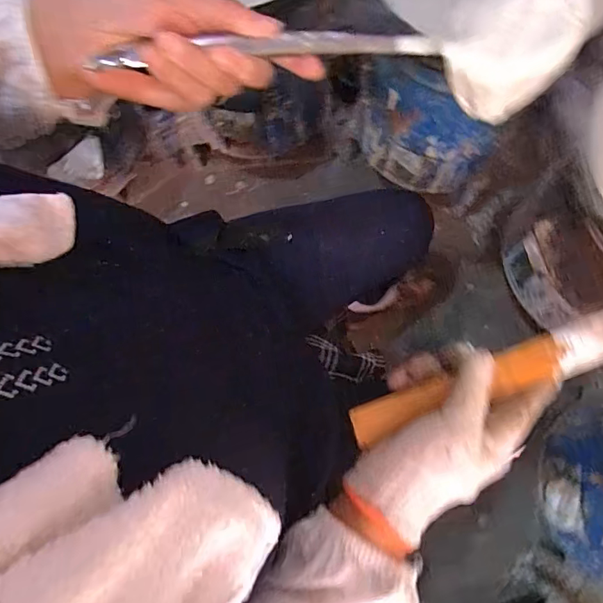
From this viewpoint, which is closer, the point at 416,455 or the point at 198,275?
the point at 416,455

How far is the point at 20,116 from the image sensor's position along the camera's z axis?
1.056ft

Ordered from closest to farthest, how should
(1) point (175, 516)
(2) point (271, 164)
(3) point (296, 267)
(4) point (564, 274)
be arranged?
(1) point (175, 516) → (3) point (296, 267) → (4) point (564, 274) → (2) point (271, 164)

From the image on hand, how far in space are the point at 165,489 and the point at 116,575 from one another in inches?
1.41

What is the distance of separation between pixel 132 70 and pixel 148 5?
0.038 meters

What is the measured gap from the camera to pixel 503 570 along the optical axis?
3.610 feet

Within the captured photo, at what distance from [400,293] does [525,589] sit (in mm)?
671

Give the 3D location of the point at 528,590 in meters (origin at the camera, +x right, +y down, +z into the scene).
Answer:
(0.486, 0.596, 1.049)

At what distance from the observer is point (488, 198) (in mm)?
1202

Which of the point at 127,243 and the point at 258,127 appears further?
the point at 258,127

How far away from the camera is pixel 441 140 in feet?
2.875

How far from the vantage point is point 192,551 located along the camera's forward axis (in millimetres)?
215

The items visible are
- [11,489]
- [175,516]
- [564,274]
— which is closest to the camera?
[11,489]

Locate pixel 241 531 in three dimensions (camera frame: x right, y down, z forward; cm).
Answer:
(-2.6, 10.2, 23.6)

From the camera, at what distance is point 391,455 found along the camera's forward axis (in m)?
0.346

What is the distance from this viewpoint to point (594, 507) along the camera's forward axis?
74.3 centimetres

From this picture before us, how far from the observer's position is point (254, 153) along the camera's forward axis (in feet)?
3.785

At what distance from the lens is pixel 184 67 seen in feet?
0.857

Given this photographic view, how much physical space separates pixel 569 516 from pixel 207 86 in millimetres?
844

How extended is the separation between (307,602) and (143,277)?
302 millimetres

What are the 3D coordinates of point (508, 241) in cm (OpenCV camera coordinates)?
(43.9, -13.1, 94.3)

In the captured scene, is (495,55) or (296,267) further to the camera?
(296,267)

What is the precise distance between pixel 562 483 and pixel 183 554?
0.783m
